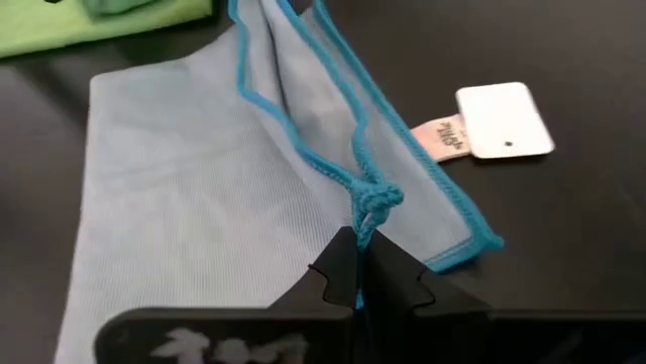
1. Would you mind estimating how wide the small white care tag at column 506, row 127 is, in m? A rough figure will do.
0.04 m.
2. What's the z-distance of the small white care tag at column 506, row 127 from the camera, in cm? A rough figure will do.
16 cm.
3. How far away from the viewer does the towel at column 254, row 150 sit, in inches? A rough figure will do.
7 in.
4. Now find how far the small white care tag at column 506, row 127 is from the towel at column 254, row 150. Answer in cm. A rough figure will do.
13 cm.
